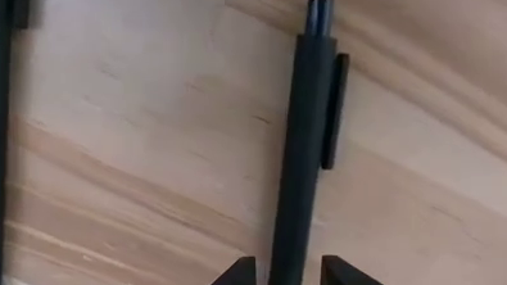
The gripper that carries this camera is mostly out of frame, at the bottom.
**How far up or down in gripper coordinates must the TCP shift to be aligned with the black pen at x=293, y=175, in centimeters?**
2.3cm up.

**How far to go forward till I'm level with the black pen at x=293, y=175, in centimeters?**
Approximately 1.0cm.

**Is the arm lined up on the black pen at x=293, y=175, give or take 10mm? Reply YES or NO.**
NO.

